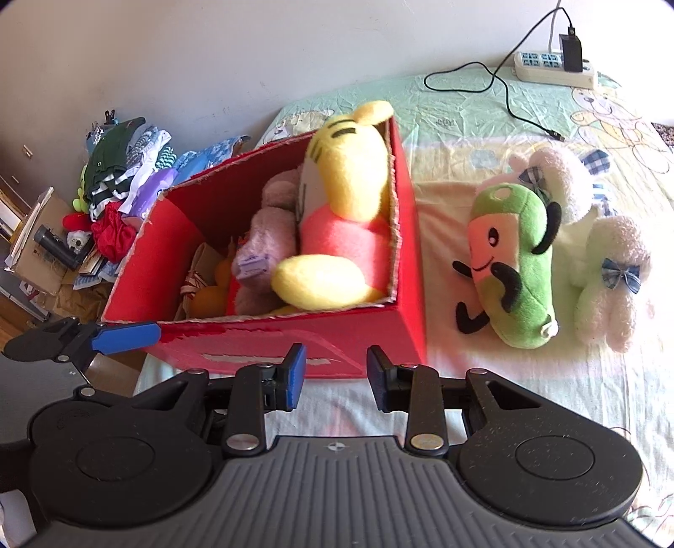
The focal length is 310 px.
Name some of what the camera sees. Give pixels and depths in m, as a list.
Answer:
- red box (270, 341): 0.201 m
- brown plush (270, 236): 0.216 m

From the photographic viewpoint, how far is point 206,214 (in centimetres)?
37.5

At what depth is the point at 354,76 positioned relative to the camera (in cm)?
59.1

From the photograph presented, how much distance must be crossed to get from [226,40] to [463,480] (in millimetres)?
807

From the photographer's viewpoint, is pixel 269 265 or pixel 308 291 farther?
pixel 269 265

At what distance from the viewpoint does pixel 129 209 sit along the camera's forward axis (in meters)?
0.586

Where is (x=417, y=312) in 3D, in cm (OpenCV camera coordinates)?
(5.7, 2.8, 21.9)

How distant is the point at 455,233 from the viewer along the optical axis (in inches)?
12.25

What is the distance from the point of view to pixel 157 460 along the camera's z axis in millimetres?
45

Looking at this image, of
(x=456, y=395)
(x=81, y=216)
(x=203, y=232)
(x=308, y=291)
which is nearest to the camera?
(x=456, y=395)

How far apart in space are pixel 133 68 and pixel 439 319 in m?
0.968

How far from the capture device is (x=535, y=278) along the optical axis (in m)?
0.191

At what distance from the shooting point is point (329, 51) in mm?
548

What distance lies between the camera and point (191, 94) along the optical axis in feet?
2.243

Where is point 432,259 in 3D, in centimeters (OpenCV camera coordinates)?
(9.5, -1.4, 30.5)

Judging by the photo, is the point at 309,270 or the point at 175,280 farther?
the point at 175,280

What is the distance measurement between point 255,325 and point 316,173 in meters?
0.108

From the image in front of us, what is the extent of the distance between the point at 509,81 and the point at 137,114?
1012 millimetres
